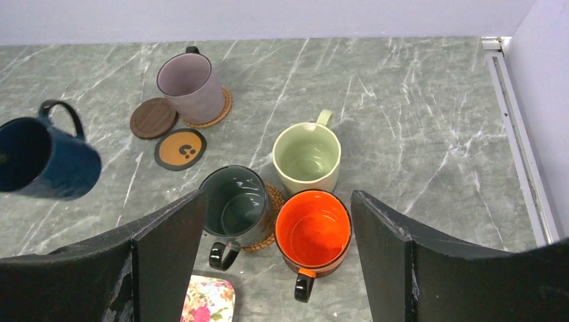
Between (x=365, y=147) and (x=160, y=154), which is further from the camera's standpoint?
(x=160, y=154)

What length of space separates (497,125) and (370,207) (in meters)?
0.462

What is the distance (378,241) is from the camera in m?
0.103

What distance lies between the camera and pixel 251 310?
0.379 metres

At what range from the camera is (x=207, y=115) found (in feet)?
1.618

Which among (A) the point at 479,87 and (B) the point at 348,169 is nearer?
(B) the point at 348,169

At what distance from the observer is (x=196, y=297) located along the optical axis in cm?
38.9

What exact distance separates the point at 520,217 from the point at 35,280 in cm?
50.1

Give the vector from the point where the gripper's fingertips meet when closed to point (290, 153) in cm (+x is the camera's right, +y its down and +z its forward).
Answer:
(0.7, -2.8, 26.6)

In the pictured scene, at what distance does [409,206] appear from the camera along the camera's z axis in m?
0.417

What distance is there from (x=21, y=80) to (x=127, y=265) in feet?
2.620

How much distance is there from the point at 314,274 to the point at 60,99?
619mm

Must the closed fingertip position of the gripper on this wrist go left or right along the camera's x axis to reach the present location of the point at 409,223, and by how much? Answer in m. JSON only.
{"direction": "right", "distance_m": 0.045}

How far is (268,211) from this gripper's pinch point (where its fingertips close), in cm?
21.0

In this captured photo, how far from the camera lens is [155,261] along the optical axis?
0.094 meters

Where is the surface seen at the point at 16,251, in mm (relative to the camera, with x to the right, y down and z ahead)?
(-427, 144, 451)

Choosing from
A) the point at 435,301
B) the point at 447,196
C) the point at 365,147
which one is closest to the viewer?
the point at 435,301

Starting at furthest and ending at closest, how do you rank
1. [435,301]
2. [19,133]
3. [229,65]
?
[229,65], [19,133], [435,301]

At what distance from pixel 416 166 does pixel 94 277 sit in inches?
17.59

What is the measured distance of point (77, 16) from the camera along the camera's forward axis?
1.983 feet

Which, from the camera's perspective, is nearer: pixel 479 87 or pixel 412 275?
pixel 412 275

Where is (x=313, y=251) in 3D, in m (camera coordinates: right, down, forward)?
(0.031, 0.123, 0.391)

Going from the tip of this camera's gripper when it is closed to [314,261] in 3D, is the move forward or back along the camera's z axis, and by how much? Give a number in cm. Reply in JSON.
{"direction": "forward", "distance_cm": 23.3}

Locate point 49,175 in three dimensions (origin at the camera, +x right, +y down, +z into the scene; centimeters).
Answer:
(-26.7, 1.8, 32.1)

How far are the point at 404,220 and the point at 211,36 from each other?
0.624m

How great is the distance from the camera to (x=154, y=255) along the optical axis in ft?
0.306

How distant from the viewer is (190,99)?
17.51 inches
